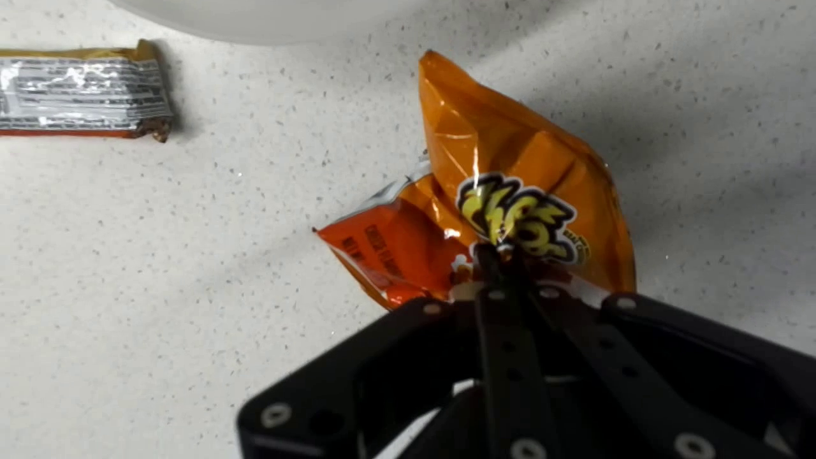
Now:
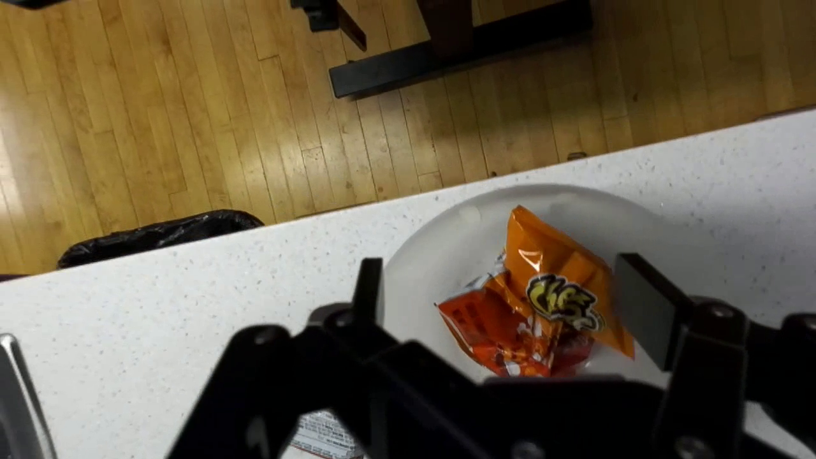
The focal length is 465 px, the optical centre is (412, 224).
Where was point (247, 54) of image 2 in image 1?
out of view
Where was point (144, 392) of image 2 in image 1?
out of view
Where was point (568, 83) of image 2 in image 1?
out of view
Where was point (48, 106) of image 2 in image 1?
out of view
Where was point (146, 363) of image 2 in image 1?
out of view
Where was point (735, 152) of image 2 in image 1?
out of view
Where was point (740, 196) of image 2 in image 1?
out of view
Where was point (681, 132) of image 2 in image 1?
out of view
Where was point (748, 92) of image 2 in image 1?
out of view
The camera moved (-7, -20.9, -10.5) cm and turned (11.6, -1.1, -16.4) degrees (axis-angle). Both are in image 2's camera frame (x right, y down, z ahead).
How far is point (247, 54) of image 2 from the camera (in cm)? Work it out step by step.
Match in image 1: out of view, so can't triangulate
Depth ≈ 123.9 cm
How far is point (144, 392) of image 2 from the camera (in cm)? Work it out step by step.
Match in image 1: out of view, so can't triangulate
Depth ≈ 38.8 cm
